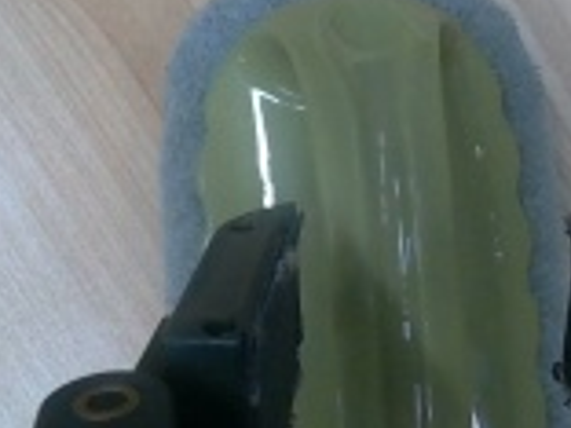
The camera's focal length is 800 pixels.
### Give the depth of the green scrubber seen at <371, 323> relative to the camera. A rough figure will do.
Roughly 5 in

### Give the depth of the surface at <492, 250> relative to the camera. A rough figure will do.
Roughly 6 in

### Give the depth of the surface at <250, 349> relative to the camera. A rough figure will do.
Roughly 3 in

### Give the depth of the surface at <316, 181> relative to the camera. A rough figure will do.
Roughly 5 in

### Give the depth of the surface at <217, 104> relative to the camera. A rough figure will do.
Roughly 6 in

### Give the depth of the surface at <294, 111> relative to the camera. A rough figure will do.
Roughly 5 in

